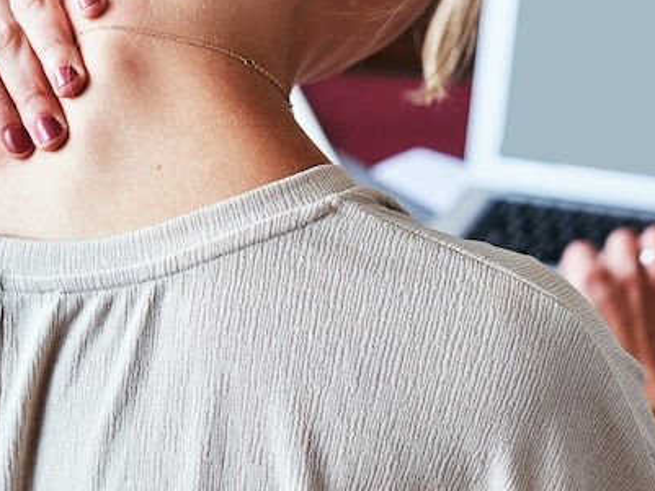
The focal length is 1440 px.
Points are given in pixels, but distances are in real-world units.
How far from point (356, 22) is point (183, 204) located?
0.57ft

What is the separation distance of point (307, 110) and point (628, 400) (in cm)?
89

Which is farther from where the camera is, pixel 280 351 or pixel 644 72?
pixel 644 72

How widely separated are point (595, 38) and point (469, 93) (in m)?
0.33

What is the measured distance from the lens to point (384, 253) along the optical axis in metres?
0.57

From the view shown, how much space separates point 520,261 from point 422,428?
3.1 inches

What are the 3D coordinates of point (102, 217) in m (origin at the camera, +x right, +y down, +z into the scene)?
(-0.09, -0.01, 0.60)

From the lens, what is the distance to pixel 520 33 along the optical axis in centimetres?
134

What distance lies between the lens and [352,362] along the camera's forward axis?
0.56 metres

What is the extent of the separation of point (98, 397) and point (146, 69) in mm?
143

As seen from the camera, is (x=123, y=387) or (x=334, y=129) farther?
(x=334, y=129)

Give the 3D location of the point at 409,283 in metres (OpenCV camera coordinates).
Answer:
(0.03, 0.01, 0.56)

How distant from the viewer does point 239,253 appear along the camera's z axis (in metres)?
0.57

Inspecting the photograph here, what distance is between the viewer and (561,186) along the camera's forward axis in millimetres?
1349

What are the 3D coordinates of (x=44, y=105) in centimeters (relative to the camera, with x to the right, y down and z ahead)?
(-12, -6, 63)

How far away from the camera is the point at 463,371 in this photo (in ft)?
1.84

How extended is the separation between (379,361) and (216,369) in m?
0.06

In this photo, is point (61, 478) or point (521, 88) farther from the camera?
point (521, 88)

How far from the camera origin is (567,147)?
4.41ft

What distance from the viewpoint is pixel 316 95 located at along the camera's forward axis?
1599 mm

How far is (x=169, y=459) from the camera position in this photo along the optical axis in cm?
59
